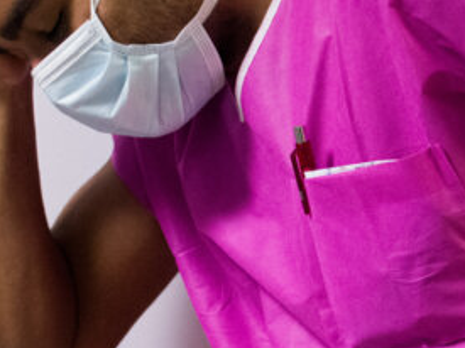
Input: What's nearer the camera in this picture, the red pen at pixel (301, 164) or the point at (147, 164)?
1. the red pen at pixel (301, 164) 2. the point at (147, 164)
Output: 1
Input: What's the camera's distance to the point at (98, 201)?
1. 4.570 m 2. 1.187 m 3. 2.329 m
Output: 2
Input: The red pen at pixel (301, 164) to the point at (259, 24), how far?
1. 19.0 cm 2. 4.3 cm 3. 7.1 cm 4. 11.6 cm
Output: 4
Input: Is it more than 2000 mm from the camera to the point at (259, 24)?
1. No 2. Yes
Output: 1
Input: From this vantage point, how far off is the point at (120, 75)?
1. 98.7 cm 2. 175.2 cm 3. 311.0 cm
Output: 1
